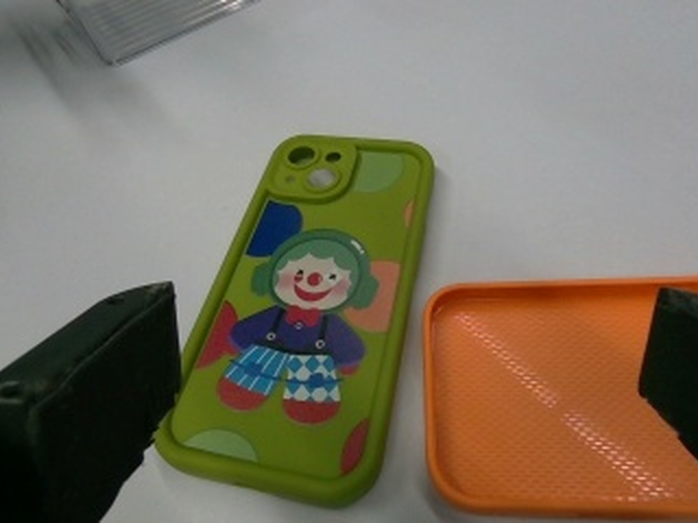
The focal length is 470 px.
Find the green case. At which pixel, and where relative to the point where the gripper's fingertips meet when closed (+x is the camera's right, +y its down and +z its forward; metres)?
(308, 317), offset (-0.026, 0.011, 0.057)

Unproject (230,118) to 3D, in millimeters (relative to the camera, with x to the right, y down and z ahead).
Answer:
(-65, -78, 260)

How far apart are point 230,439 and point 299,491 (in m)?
0.028

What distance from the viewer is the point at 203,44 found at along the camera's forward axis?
30.9 cm

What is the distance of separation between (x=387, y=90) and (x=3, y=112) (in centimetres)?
23.7

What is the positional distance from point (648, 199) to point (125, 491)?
224mm

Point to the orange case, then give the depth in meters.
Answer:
[557, 402], 0.149 meters

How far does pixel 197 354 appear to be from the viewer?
166 millimetres

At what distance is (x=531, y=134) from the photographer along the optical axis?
0.731ft

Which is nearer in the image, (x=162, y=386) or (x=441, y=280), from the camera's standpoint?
(x=162, y=386)

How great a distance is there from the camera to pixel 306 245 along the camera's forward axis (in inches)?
7.42

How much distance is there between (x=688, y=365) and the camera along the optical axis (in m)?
0.080

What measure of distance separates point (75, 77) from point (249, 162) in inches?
6.33

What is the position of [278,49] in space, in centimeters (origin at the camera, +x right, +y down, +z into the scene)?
(-4.4, -13.2, 29.5)

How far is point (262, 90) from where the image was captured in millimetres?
271

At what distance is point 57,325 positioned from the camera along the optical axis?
19.6cm

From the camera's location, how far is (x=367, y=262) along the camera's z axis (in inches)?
7.09

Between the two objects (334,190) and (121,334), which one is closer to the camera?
(121,334)

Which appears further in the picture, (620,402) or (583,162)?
(583,162)
